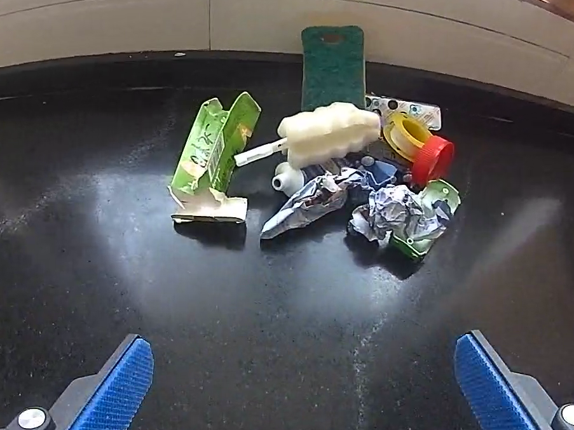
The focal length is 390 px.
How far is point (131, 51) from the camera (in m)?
0.380
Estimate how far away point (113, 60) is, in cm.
37.3
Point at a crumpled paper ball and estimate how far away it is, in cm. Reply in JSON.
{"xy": [388, 214], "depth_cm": 28.9}
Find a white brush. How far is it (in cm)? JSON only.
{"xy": [327, 133], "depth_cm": 31.1}
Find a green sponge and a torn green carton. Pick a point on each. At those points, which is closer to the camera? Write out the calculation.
Green sponge: at (334, 71), depth ≈ 36.4 cm
Torn green carton: at (213, 160), depth ≈ 30.6 cm
Compare the depths: 30.6 < 36.4
Closer to the camera: torn green carton
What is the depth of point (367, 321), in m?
0.280
